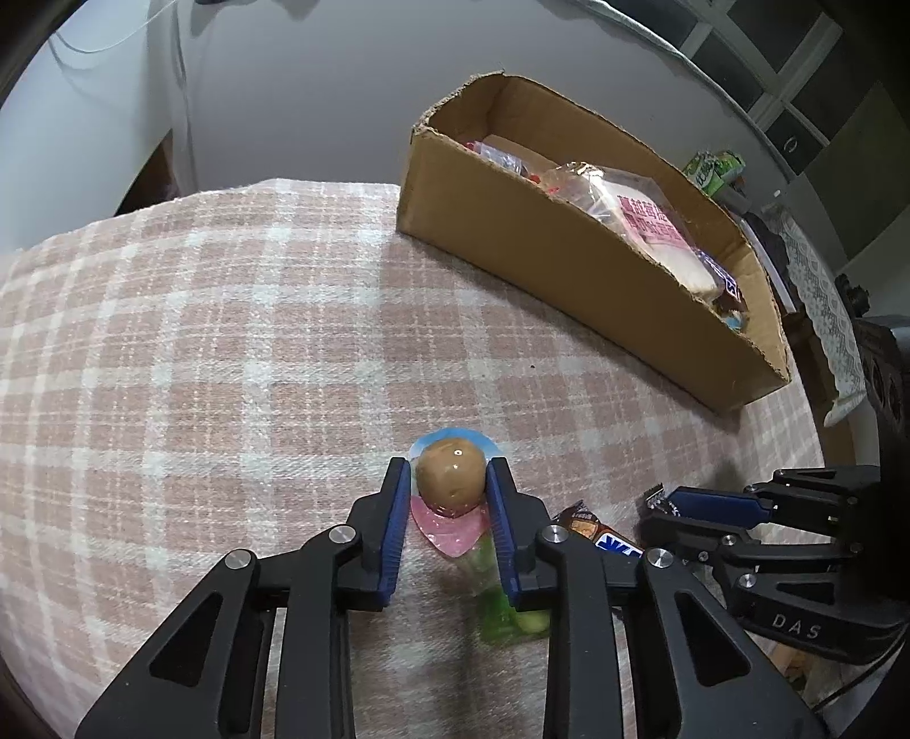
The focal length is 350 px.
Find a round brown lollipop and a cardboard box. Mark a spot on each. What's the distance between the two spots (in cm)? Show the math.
Round brown lollipop: at (450, 470), depth ≈ 11.5 cm
Cardboard box: at (459, 203), depth ≈ 14.0 cm
Difference across the image ≈ 10.8 cm
Depth difference = 14.0 − 11.5 = 2.5 cm
Distance = √(difference across the image² + depth difference²) = √(10.8² + 2.5²) = 11.1 cm
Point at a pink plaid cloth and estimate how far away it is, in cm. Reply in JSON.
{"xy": [216, 368], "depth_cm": 12.1}
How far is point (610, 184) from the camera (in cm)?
18.0
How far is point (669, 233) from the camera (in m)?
0.184
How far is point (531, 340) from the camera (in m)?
0.168
